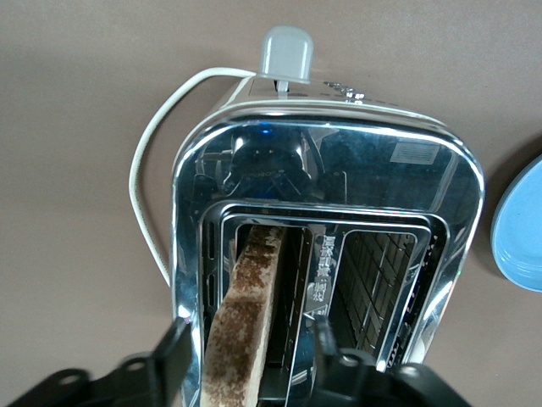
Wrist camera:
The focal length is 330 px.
Seen from the camera, of the point at column 363, row 342 and the point at column 326, row 337 the further one is the point at column 363, row 342.
The range from the camera to the point at column 157, row 202 is 34.4 cm.
From the point at column 326, row 337 to the point at column 177, row 270 it is 7.9 cm.
Measured from the camera, the closer of the point at column 177, row 270 and the point at column 481, row 309 is the point at column 177, row 270.
